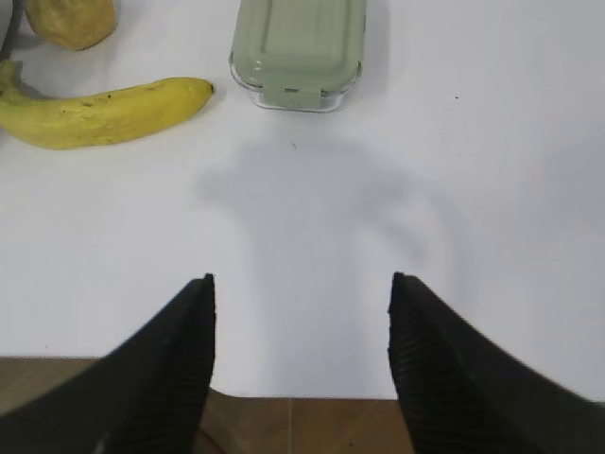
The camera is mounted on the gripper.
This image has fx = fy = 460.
Operator: What translation, sideways and vertical only, points the jaws at the pear at column 71, row 21? Tell me briefly.
Robot: Move 18.9cm to the left and 5.4cm up.
Operator: Before grasping, in my camera's picture, do I need to go up or down to point straight at the lunch box at column 300, row 49? Tell me briefly.
Robot: Up in the wrist-cam view.
Operator: would 54cm of forward travel leave the gripper short of the lunch box at column 300, row 49
Return a boolean.
Robot: False
